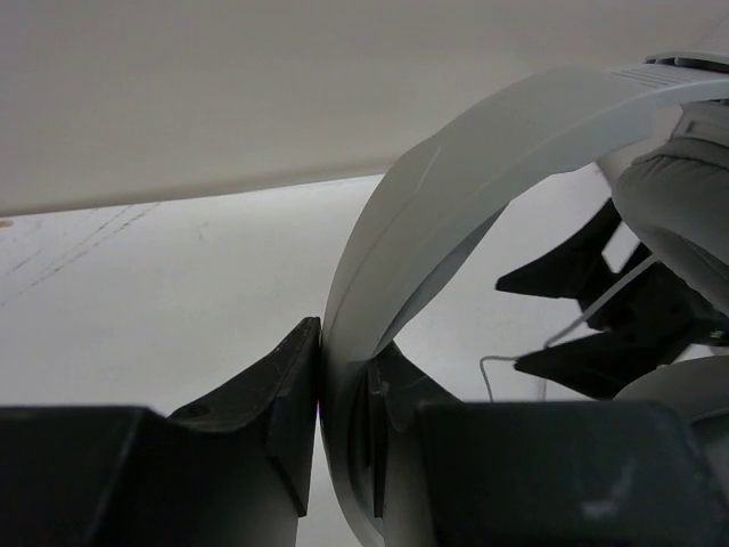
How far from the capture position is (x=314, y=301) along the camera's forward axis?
0.62m

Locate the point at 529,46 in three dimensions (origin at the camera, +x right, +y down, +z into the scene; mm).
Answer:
(223, -322, 609)

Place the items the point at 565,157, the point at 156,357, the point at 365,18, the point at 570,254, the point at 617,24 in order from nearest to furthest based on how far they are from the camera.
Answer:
1. the point at 565,157
2. the point at 570,254
3. the point at 365,18
4. the point at 156,357
5. the point at 617,24

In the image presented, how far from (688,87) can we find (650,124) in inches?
0.59

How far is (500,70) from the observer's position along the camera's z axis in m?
0.63

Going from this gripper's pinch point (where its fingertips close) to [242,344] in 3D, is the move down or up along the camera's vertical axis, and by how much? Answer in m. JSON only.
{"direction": "down", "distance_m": 0.066}

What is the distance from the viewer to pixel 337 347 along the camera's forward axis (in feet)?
0.36

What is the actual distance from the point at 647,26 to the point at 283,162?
0.58 metres

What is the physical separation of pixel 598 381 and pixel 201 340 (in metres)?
0.44

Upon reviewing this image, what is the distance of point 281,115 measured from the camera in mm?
562

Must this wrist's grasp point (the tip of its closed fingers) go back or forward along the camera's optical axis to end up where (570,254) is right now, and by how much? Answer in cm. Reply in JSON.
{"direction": "forward", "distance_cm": 23.0}

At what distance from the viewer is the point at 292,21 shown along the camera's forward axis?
1.474 ft

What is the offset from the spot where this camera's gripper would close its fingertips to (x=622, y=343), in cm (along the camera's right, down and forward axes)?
(18.1, 2.8, 15.5)

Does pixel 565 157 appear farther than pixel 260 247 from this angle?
No

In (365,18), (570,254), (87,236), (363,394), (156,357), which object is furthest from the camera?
(87,236)

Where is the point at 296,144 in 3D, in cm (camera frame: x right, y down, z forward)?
(-9.9, -19.0, 62.2)

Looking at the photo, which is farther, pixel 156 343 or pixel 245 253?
pixel 245 253

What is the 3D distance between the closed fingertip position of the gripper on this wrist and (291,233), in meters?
0.52

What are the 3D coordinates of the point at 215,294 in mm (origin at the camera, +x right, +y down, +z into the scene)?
(-198, 19, 580)

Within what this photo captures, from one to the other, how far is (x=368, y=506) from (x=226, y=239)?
54.5 centimetres

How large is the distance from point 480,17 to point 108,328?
58.0cm

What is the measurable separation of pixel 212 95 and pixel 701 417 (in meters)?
0.52

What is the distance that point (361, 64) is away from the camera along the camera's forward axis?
20.96 inches

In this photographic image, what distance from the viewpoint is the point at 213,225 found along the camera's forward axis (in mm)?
622

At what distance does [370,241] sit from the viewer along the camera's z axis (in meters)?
0.11

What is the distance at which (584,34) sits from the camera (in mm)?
628

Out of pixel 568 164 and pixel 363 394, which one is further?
pixel 363 394
